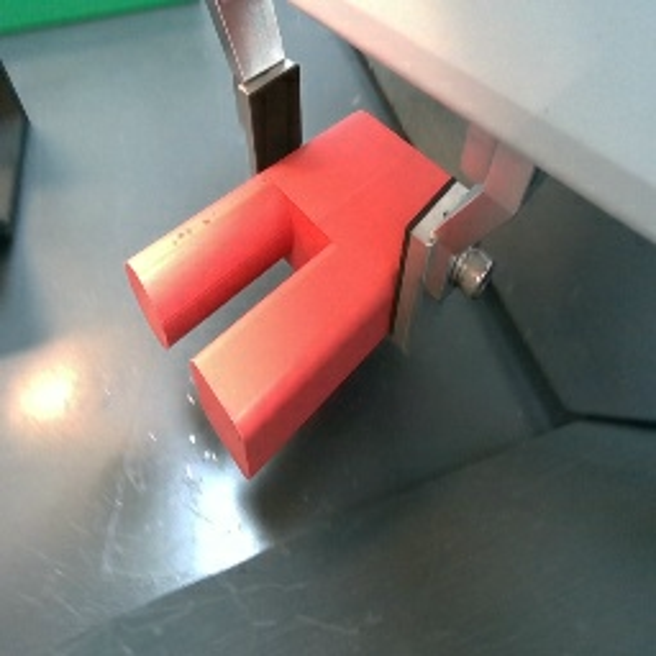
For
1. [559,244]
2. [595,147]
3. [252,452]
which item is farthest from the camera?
[559,244]

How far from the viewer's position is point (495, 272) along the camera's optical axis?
171mm

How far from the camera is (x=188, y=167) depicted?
0.218 metres

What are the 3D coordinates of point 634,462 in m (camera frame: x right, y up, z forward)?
(0.091, -0.029, 0.115)

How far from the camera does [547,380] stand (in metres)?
0.150

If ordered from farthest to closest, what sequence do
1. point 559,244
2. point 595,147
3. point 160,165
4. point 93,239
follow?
point 160,165 > point 93,239 > point 559,244 > point 595,147

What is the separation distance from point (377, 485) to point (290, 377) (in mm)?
54

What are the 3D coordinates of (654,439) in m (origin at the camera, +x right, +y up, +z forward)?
(0.103, -0.026, 0.122)

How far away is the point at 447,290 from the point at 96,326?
143mm

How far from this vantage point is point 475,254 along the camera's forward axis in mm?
112

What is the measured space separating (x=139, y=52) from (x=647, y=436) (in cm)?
32.0

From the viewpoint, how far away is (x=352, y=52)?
0.904ft

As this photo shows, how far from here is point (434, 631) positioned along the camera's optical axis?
0.085m

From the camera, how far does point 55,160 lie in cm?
21.9

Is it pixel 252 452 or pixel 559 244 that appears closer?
pixel 252 452

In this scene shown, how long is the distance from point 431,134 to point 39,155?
0.215 meters

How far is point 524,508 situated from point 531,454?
25 millimetres

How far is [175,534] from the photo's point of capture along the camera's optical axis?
13.2 cm

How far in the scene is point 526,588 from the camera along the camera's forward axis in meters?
0.088

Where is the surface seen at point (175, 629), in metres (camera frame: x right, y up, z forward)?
(-0.037, -0.058, 0.101)

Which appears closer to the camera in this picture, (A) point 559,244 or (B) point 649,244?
(B) point 649,244

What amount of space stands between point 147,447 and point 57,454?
0.032 m

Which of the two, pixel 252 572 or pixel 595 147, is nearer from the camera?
pixel 595 147
